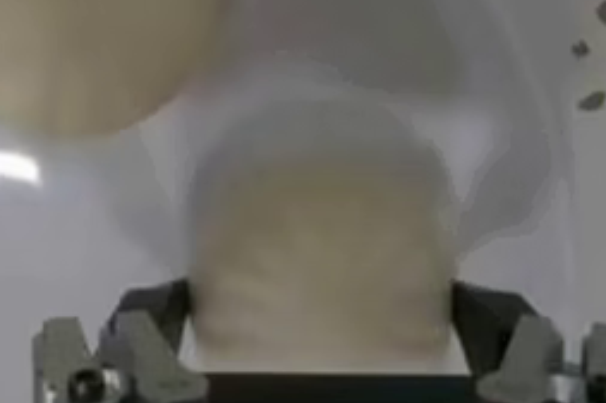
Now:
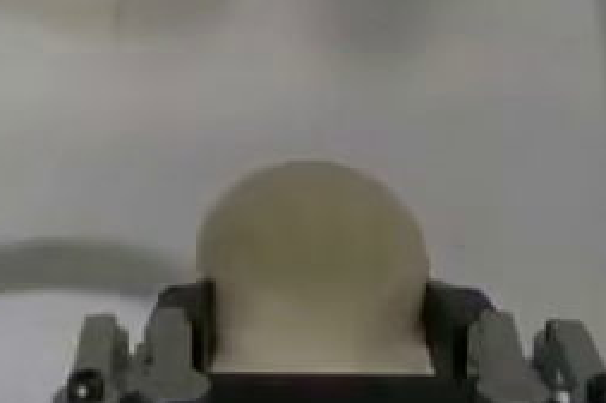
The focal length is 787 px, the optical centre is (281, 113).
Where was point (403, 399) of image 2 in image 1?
on the gripper
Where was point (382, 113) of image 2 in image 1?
out of view
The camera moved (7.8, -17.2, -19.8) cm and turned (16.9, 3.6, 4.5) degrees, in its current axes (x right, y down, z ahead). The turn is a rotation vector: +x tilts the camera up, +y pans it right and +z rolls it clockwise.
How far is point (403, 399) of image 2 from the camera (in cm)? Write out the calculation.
Same point in image 1: it moves with the camera, so can't triangulate
Depth ≈ 15.9 cm
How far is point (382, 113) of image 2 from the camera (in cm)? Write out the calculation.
Same point in image 1: out of view, so can't triangulate
Depth ≈ 51.1 cm
